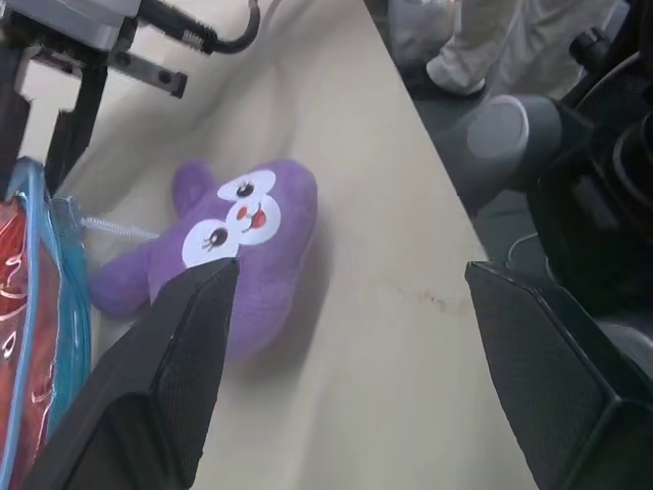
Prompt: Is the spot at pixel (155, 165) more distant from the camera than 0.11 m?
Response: yes

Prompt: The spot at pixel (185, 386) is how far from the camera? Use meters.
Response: I'd say 0.066 m.

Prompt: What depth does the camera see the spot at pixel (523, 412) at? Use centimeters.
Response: Looks like 7.4 cm.

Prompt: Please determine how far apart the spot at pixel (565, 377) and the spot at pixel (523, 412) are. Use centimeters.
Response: About 1.4 cm apart.

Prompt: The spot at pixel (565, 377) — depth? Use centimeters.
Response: The camera is 6.5 cm from the spot at pixel (565, 377).

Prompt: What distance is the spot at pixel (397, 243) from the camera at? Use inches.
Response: Looks like 9.0 in.

